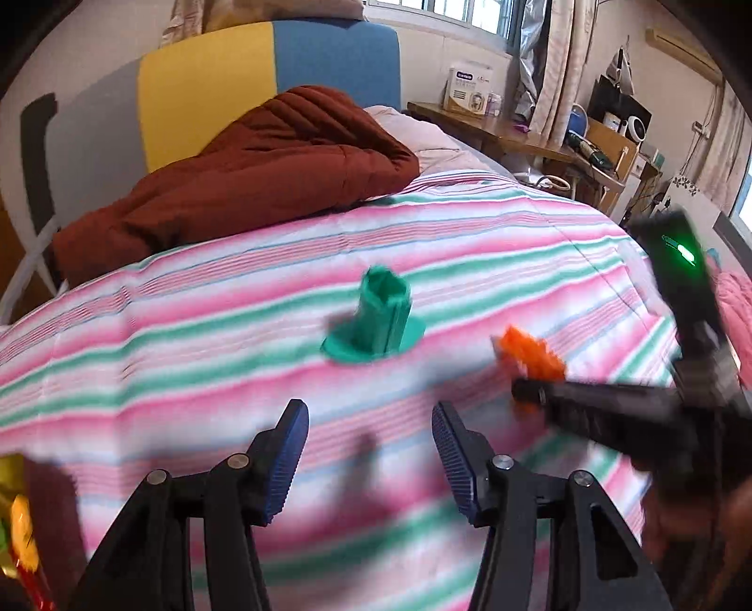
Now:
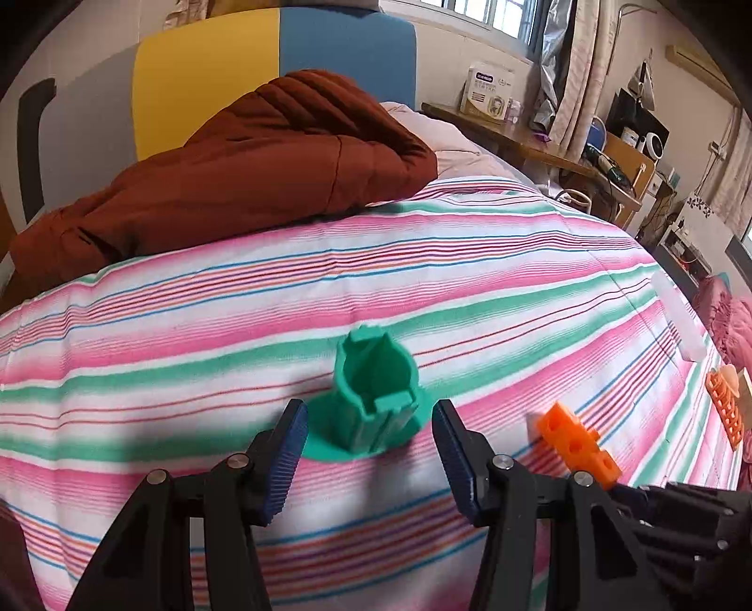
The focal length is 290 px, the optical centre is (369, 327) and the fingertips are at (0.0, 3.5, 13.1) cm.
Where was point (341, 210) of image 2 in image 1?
[348, 204]
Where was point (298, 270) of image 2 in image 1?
[321, 248]
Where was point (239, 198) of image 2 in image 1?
[271, 197]
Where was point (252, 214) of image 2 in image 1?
[280, 209]
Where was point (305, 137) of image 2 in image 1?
[314, 147]
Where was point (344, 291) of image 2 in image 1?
[355, 261]
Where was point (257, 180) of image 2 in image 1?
[284, 183]
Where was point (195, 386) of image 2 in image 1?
[252, 327]
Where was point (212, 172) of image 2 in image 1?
[247, 177]
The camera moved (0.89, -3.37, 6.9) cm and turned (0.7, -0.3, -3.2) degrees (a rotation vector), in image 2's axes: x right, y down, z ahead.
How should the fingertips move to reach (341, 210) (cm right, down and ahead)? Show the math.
Match in image 1: (348, 204)
Lens distortion: too large to triangulate
Estimated depth ≈ 22.7 cm
Right of the camera ≈ -2.4 cm
Down from the camera ≈ -9.8 cm
From the fingertips = (right, down, depth) - fingertips = (-2.4, -9.8, 22.7) - (0.0, 3.5, 13.1) = (-2.4, -13.3, 9.6) cm
Is that point where the fingertips would close? no
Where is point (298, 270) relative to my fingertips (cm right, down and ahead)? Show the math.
Match in image 1: (321, 248)
Lens distortion: small
With the camera's turn undone = (321, 248) rotated by (-0.7, 0.3, 3.2) degrees = (327, 249)
Shift in x = 327 - 298 = 29 px
Pixels from centre = 327 - 369 = -42 px
Depth = (focal length · move right - pixels from centre · move ahead) / shift = (290 · 0.89 - (-42) · 6.9) / 29 = (258.1 - (-289.8)) / 29 = 547.9 / 29 = 18.9 cm
Right of the camera ≈ -4.8 cm
Down from the camera ≈ -3.8 cm
From the fingertips = (right, down, depth) - fingertips = (-4.8, -3.8, 18.9) - (0.0, 3.5, 13.1) = (-4.8, -7.3, 5.8) cm
Is that point where the fingertips would close? no
